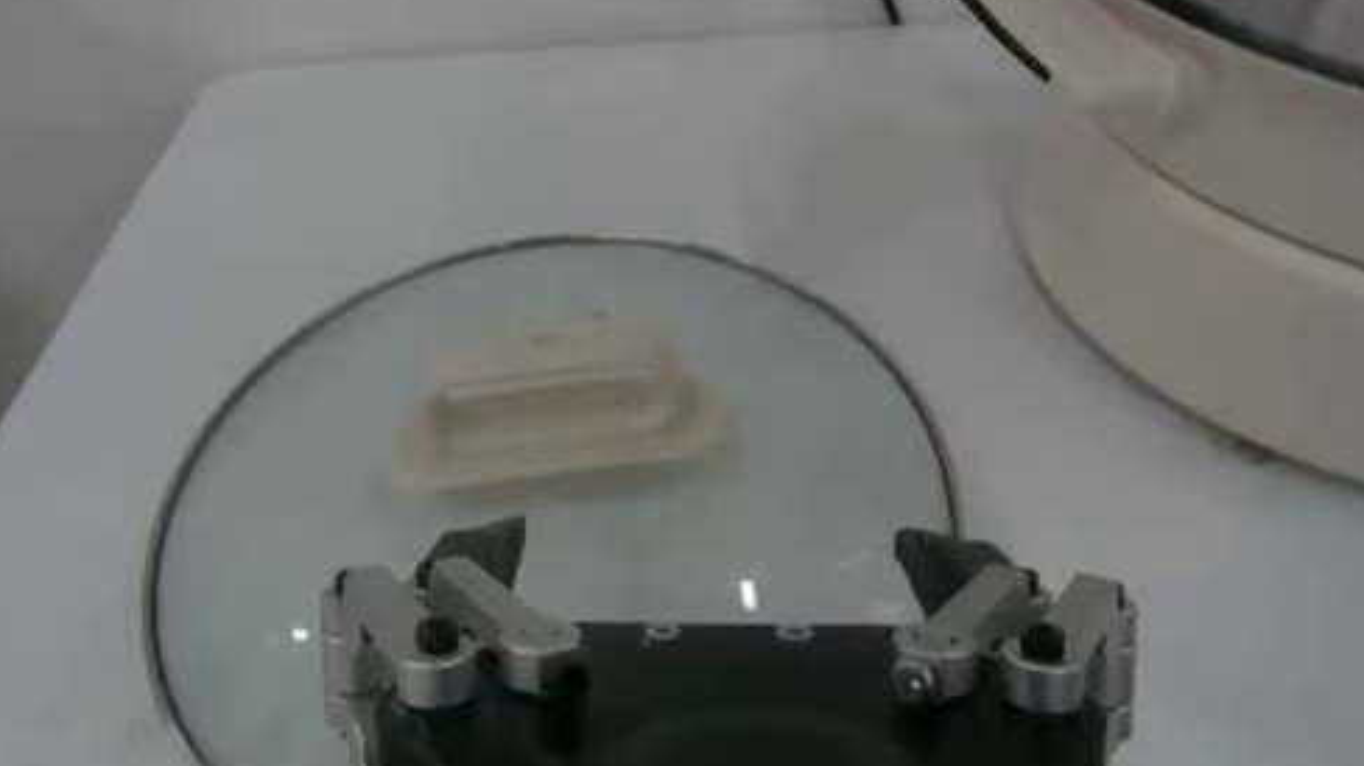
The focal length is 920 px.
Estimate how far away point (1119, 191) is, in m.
0.355
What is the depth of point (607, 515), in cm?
33.0
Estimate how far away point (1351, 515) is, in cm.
33.2
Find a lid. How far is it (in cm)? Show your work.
Pixel: (736, 535)
Edge pixels: (147, 639), (888, 360)
Apparent size = sqrt((888 - 147)^2 + (639 - 360)^2) = 792 px
Real size ≈ 29.1 cm
Depth = focal length * real size / apparent size = 920 * 29.1 / 792 = 33.8 cm
